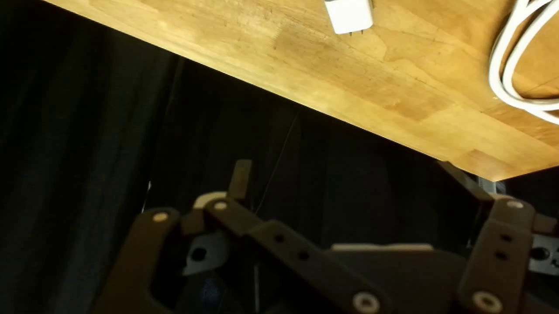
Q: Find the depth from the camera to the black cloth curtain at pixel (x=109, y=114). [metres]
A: I'd estimate 0.551 m.
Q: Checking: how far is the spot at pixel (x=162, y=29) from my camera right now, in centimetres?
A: It's about 42.6 cm away.
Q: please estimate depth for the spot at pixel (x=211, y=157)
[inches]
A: 21.4 in or so.
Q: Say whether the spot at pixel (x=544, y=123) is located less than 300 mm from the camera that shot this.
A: No.
